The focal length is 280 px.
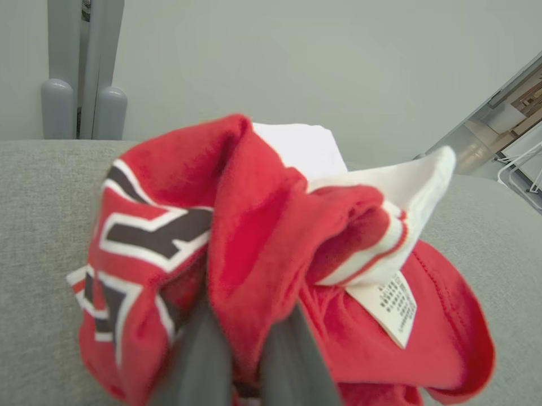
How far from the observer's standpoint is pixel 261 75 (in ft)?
1.453

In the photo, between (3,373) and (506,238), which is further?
(506,238)

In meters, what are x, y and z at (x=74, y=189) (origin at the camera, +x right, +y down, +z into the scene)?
(-0.089, -0.006, 0.114)

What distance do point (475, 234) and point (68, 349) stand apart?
0.341 m

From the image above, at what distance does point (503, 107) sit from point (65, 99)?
403.6cm

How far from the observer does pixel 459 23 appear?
0.521m

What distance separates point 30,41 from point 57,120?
0.339ft

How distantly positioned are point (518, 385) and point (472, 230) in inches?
6.22

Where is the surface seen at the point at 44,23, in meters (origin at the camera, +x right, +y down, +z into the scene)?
(-0.249, -0.200, 0.267)

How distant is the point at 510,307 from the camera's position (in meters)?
0.230

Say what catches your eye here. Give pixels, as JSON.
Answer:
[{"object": "red jersey", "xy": [258, 237]}]

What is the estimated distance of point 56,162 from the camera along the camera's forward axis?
0.121 metres

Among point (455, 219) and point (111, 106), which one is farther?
point (111, 106)

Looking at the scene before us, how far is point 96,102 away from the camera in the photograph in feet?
1.164

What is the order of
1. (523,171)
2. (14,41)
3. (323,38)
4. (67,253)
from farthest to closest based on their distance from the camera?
(523,171)
(323,38)
(14,41)
(67,253)

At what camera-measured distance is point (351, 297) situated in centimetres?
11.7

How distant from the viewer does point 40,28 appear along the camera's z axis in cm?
26.7

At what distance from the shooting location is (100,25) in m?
0.297
